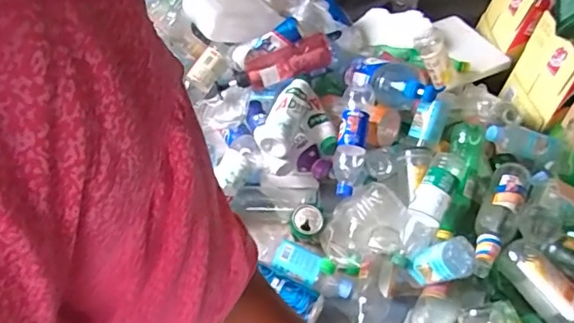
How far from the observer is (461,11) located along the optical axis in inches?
58.84

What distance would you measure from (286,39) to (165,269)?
900 millimetres

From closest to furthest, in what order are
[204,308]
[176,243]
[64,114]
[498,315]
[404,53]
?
[64,114]
[176,243]
[204,308]
[498,315]
[404,53]

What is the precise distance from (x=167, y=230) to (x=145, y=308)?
0.157ft

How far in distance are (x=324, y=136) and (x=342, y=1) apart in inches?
23.39

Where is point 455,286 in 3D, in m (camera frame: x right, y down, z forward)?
(0.304, 0.225, 0.912)

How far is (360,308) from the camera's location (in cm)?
86.5

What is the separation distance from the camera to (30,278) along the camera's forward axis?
0.180 m

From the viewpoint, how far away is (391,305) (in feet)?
2.968

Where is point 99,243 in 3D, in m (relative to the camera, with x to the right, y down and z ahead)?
(-0.081, 0.035, 0.218)

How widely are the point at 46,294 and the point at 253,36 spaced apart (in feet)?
3.307

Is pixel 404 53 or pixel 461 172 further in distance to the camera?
pixel 404 53

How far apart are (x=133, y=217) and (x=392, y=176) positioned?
2.800 ft

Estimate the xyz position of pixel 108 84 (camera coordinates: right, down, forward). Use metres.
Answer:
(-0.064, -0.027, 0.180)

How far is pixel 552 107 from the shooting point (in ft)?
3.837

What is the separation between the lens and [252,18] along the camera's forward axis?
1.144 metres

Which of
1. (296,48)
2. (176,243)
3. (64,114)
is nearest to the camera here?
(64,114)

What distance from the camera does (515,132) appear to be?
41.28 inches

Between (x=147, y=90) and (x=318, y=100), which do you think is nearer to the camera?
(x=147, y=90)

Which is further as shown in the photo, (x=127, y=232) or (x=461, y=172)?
(x=461, y=172)

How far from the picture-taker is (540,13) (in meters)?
1.235

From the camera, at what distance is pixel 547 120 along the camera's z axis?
3.908ft
